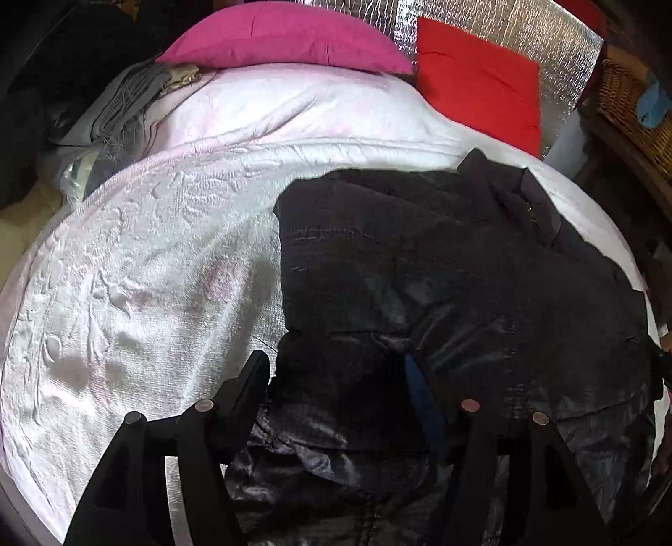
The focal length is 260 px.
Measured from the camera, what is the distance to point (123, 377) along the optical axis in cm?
14.2

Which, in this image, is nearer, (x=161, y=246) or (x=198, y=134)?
(x=161, y=246)

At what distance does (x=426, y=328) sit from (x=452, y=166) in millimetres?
286

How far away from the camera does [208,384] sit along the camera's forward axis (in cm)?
14.8

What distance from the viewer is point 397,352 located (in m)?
0.127

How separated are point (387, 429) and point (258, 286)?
138 mm

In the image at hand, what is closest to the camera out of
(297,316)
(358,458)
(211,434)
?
(211,434)

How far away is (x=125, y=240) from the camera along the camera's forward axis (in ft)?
0.703

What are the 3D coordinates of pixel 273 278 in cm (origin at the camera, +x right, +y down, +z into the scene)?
(-4.8, -0.7, 19.8)

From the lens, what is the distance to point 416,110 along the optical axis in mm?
341

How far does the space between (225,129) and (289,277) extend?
0.304 metres

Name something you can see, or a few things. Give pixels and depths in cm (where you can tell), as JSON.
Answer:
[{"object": "red pillow", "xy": [479, 80]}, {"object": "white bed cover", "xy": [159, 251], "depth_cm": 20.5}, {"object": "large dark jacket", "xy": [441, 276], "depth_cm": 16.6}, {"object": "pink pillow", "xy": [285, 33]}, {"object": "wicker basket", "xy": [630, 109]}]

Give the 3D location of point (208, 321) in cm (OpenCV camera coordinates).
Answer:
(-9.3, 2.4, 17.2)

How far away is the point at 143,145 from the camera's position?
292mm

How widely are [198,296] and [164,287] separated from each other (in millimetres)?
40

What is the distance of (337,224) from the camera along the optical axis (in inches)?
6.97

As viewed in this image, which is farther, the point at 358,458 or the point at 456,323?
the point at 456,323

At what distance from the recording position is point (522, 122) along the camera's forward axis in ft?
1.395
